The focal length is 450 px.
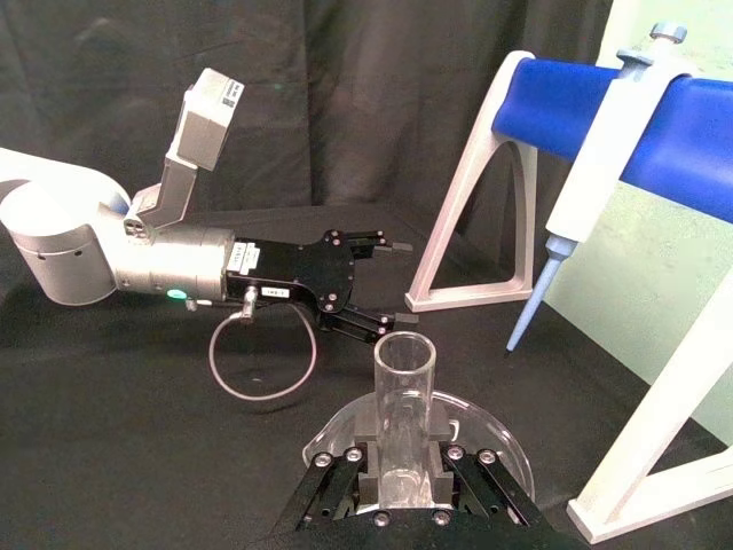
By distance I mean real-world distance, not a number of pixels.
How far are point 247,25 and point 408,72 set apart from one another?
9.95 inches

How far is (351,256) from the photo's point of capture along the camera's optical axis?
37.2 cm

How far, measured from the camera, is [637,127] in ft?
0.910

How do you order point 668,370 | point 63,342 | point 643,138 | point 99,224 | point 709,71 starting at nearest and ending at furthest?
point 668,370 < point 643,138 < point 99,224 < point 63,342 < point 709,71

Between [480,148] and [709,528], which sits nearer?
[709,528]

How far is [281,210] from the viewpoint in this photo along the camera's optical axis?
0.767 meters

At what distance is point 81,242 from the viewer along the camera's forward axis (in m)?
0.312

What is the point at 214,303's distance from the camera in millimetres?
359

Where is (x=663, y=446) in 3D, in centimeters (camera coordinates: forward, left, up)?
(26.1, -17.4, -10.0)

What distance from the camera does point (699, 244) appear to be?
25.70 inches

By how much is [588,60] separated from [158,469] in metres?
0.826

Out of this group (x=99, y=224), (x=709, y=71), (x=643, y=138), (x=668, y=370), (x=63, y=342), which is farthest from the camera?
(x=709, y=71)

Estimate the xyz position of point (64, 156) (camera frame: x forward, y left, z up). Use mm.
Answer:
(648, 437, 173)

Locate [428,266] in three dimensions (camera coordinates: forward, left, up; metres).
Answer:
(0.502, -0.070, 0.011)

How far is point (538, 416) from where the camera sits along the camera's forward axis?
1.297 ft

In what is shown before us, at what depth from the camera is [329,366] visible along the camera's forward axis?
42.4 centimetres

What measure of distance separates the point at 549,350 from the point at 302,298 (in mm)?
278

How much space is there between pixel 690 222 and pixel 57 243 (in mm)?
777

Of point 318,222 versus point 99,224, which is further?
point 318,222

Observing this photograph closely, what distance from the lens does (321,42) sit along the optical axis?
0.670 meters

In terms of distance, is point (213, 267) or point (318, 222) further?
point (318, 222)

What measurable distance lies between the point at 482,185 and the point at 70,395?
0.726 metres

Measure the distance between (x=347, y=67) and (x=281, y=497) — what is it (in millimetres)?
619
